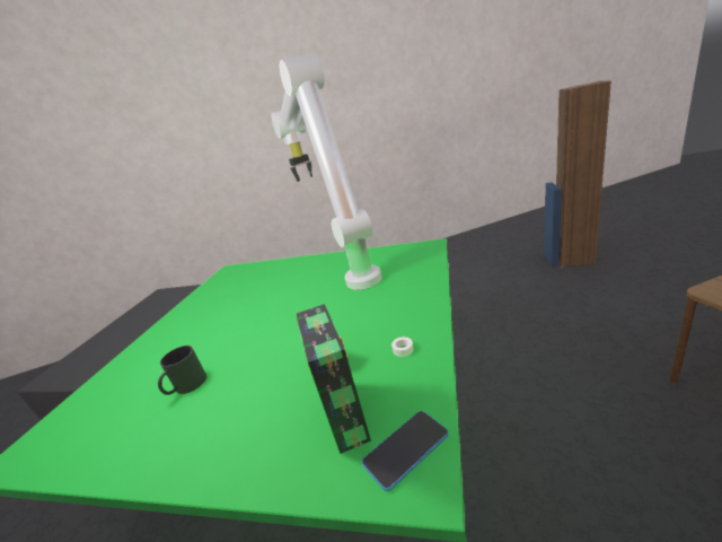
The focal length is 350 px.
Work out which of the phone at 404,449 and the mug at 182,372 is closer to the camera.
The phone.

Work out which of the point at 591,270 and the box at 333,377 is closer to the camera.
The box at 333,377.

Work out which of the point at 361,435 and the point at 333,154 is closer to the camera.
The point at 361,435.

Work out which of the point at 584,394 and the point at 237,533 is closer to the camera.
The point at 237,533.

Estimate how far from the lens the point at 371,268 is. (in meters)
1.177 meters.

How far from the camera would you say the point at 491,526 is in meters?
1.184 meters.

